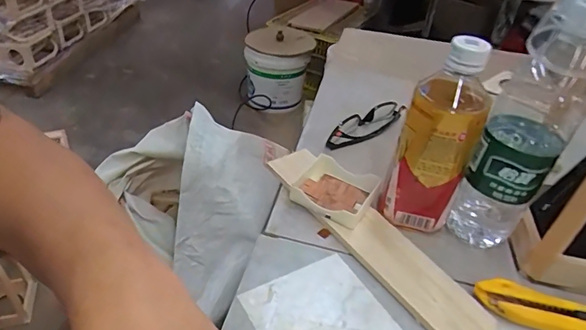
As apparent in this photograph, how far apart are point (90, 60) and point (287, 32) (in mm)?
1072

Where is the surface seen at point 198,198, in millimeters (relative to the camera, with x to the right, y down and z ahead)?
(-143, 51, 634)

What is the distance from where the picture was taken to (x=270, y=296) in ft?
1.182

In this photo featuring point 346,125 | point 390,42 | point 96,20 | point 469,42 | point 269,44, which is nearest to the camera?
point 469,42

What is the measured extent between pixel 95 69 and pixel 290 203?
2072 millimetres

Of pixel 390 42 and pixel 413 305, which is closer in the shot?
pixel 413 305

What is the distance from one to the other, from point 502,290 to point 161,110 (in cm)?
216.5

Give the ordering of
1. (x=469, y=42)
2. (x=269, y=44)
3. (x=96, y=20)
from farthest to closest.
(x=96, y=20)
(x=269, y=44)
(x=469, y=42)

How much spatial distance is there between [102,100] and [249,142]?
173.6 centimetres

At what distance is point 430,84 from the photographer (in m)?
0.386

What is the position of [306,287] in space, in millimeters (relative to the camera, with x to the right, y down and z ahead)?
(11, 107, 370)

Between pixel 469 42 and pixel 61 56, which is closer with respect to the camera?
pixel 469 42

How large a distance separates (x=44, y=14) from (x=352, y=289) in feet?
6.687

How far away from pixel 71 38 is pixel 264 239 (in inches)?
84.29

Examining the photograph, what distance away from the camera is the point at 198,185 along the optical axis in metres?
0.634

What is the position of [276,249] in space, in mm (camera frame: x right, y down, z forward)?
(-16, 81, 407)

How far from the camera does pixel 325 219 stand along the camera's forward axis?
42.8cm

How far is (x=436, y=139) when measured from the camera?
37.0 cm

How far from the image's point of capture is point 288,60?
6.008 feet

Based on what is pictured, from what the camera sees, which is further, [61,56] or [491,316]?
[61,56]

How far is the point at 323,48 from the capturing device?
75.44 inches

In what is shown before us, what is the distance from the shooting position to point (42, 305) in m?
1.051

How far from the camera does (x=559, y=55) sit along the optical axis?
0.333m
